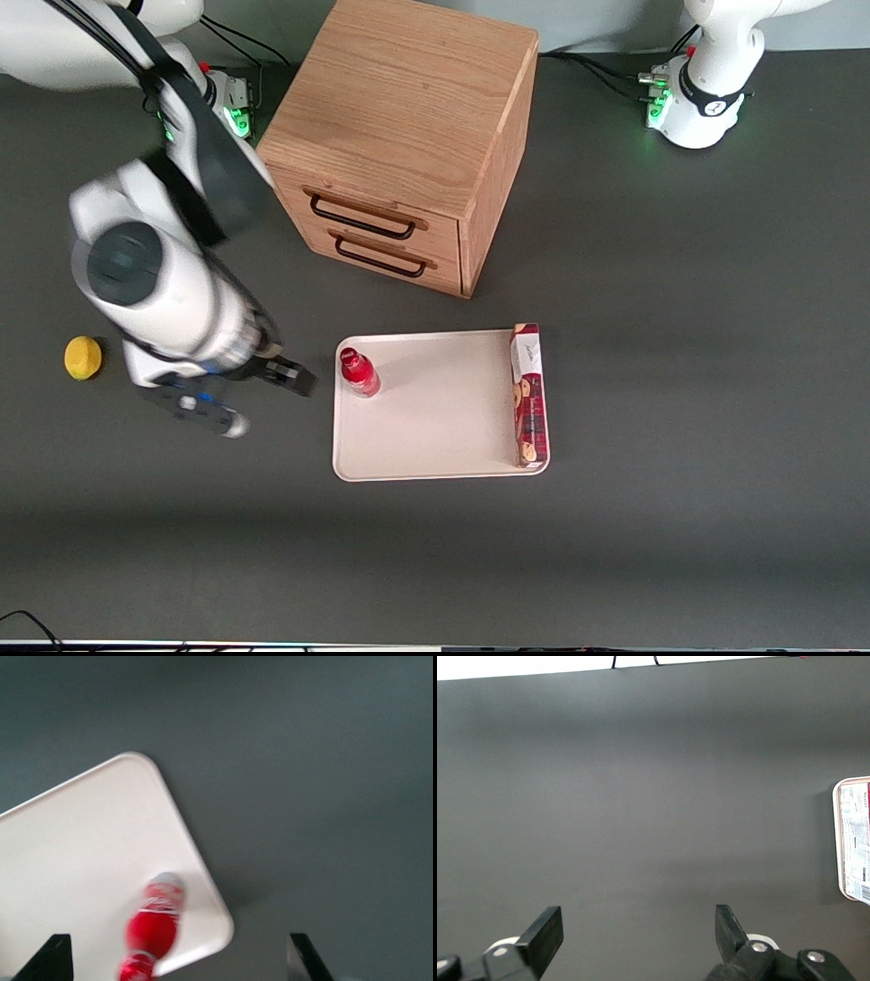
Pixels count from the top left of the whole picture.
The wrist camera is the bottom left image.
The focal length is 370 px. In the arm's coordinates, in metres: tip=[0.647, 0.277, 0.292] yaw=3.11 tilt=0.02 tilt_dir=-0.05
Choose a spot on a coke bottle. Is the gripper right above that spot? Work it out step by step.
Coke bottle: at (151, 928)
Going straight down, the gripper lands at: (195, 828)
Error right in the image ≈ -0.036 m
Error up in the image ≈ -0.067 m
Image right, in the arm's axes = (cos(yaw), sin(yaw)) = (cos(3.11), sin(3.11)) = (-1.000, 0.032)
Image up, in the arm's axes = (-sin(yaw), cos(yaw)) = (-0.032, -1.000)
Move = error right * image right + error up * image up = -0.036 * (-1.000, 0.032) + (-0.067) * (-0.032, -1.000) = (0.038, 0.066) m
Goal = tip + move = (0.647, 0.277) + (0.038, 0.066) = (0.685, 0.343) m
Distance to move = sqrt(0.038^2 + 0.066^2) = 0.076 m
Lined up (within 0.02 m)? 0.076 >= 0.02, so no
